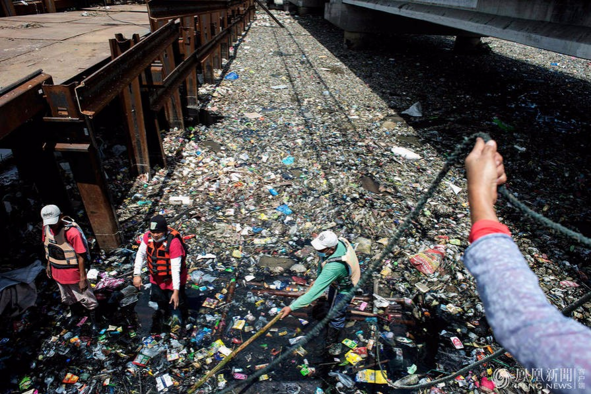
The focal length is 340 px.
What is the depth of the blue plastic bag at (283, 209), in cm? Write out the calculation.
Edges: (277, 206), (292, 213)
Actual span: about 27.1 cm
Span in pixels = sqrt((292 - 277)^2 + (213 - 206)^2) = 17 px
Depth = focal length * actual span / span in pixels = 340 * 27.1 / 17 = 542.0 cm
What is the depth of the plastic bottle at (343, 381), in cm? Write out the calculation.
Edges: (330, 371), (353, 387)
Actual span: about 27.8 cm
Span in pixels = sqrt((353 - 330)^2 + (387 - 371)^2) = 28 px
Depth = focal length * actual span / span in pixels = 340 * 27.8 / 28 = 337.6 cm
